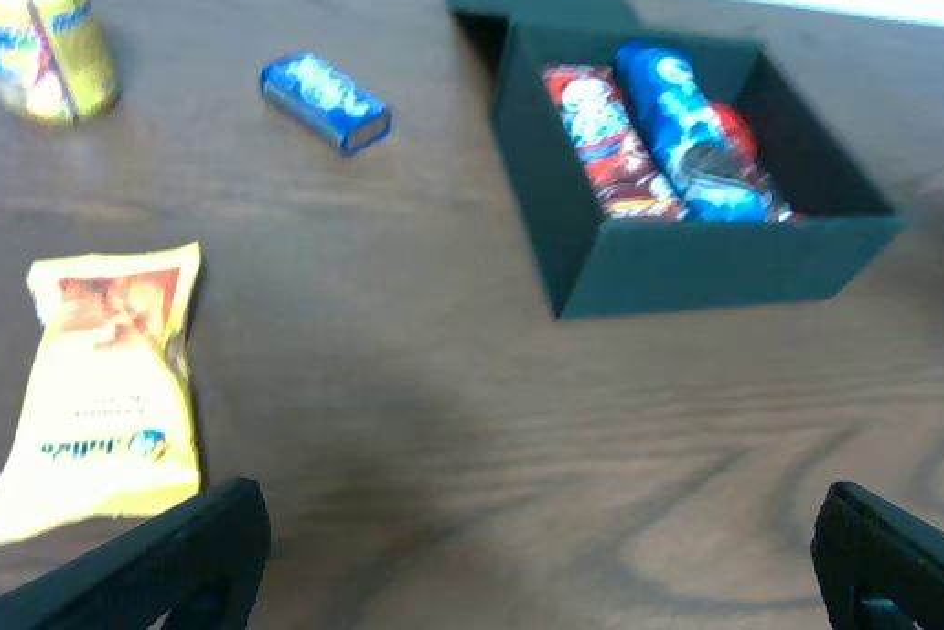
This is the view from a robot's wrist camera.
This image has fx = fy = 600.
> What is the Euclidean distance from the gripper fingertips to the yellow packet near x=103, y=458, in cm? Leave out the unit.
20.0
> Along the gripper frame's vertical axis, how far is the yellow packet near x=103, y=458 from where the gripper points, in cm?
down by 7.4
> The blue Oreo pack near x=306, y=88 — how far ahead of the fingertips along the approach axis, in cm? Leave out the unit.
32.0
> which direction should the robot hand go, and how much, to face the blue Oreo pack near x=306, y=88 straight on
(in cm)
left by 14.4; up by 2.9
